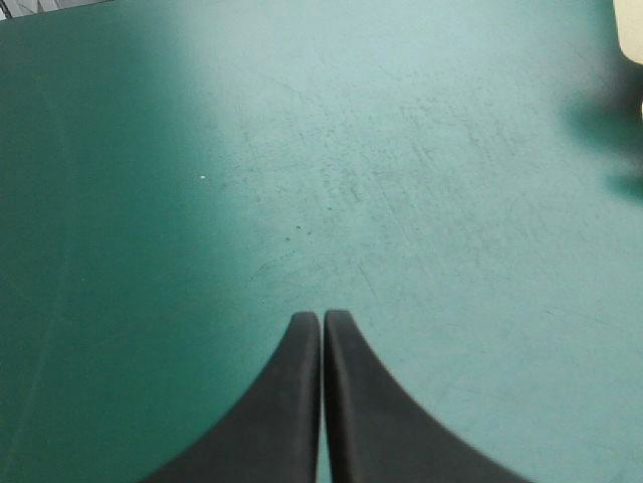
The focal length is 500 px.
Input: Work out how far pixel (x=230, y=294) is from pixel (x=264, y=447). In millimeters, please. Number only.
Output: 291
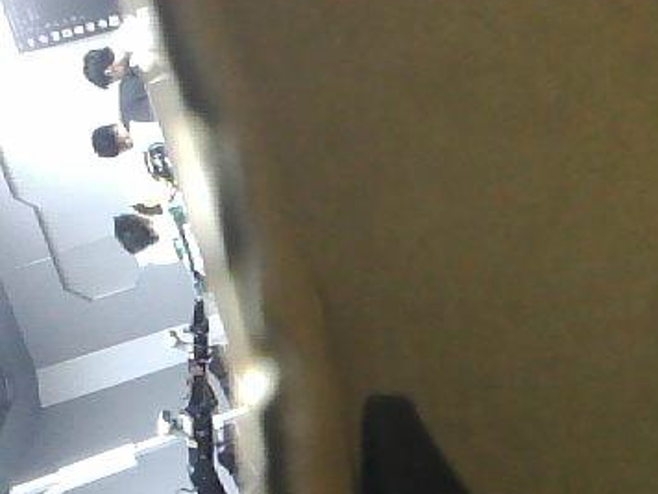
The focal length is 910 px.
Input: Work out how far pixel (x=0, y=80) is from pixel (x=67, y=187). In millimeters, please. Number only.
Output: 421
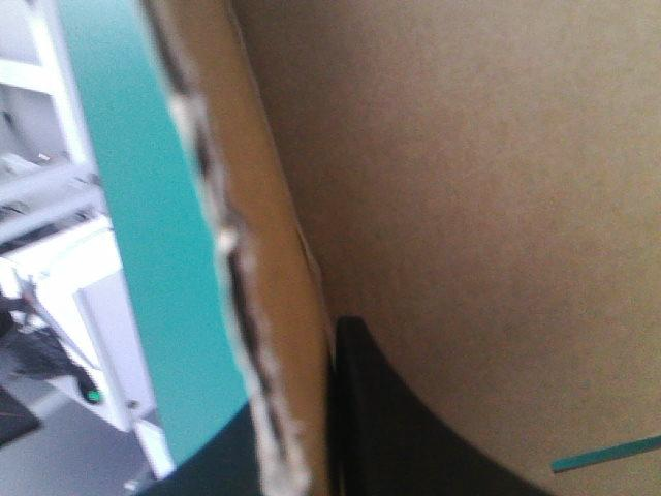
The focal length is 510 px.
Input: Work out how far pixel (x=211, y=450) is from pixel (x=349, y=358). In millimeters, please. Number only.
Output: 34
